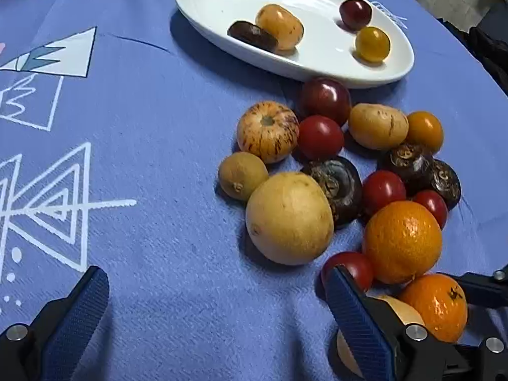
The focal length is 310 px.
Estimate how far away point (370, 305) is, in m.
0.085
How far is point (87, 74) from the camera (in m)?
0.235
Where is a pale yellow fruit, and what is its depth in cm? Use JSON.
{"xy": [290, 218], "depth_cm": 13.3}
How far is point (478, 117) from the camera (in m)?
0.272
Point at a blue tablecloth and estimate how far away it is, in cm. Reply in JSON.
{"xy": [142, 145], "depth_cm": 19.8}
